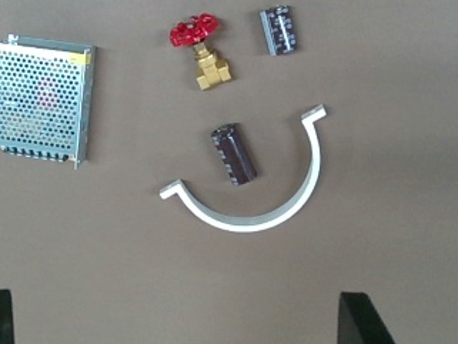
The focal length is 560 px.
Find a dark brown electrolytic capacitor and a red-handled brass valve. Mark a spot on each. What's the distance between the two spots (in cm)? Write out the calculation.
Dark brown electrolytic capacitor: pixel (226, 136), depth: about 58.8 cm
Red-handled brass valve: pixel (213, 70), depth: about 57.2 cm
Difference in the image plane: about 7.0 cm
Depth difference = 58.8 - 57.2 = 1.6 cm
Distance = sqrt(difference in the image plane^2 + depth difference^2) = sqrt(7.0^2 + 1.6^2) = 7.2 cm
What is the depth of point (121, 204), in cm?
63.3
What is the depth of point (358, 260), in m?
0.62
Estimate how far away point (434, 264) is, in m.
0.62
